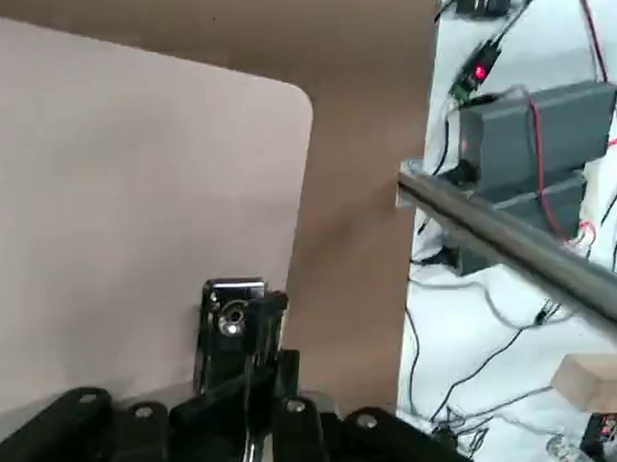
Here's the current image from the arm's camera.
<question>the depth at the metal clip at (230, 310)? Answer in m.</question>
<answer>0.129 m</answer>
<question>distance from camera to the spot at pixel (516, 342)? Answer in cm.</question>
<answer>91.0 cm</answer>
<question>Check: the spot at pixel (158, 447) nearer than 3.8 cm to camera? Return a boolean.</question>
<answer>False</answer>
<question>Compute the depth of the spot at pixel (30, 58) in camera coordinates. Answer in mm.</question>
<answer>106 mm</answer>
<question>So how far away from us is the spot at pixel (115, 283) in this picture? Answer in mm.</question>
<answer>123 mm</answer>
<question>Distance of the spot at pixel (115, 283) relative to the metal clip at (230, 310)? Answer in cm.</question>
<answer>3.4 cm</answer>
